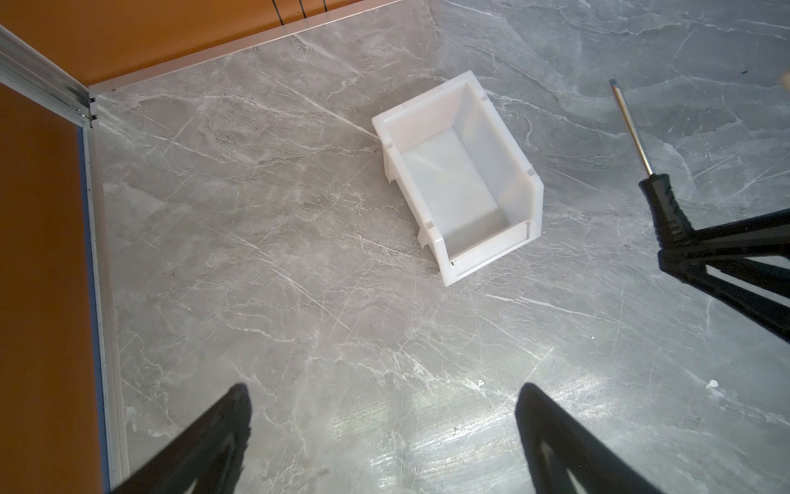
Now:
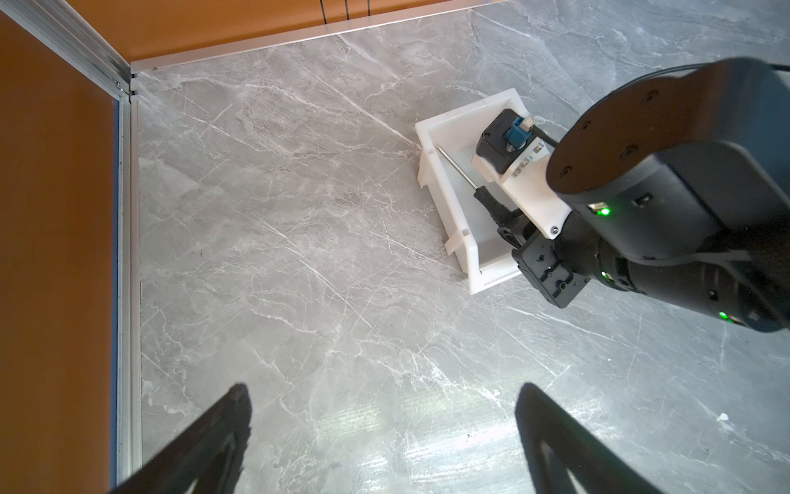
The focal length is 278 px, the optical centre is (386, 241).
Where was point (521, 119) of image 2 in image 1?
moved
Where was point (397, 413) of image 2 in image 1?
[382, 413]
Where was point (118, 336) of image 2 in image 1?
[99, 364]
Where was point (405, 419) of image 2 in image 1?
[390, 419]
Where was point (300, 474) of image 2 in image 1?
[289, 484]
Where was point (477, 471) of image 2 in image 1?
[466, 463]
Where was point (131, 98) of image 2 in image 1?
[92, 122]
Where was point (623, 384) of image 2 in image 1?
[609, 360]
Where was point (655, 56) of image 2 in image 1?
[621, 20]
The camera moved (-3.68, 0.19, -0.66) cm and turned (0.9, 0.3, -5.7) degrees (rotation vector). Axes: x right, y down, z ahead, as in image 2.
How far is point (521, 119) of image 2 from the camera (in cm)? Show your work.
Same point in image 1: it moved, so can't triangulate
Estimated depth ≈ 21.3 cm
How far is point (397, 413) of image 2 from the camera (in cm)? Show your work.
Same point in image 1: (382, 413)
Lens distortion: small, but non-square pixels can throw off triangulation
Estimated depth ≈ 31.2 cm
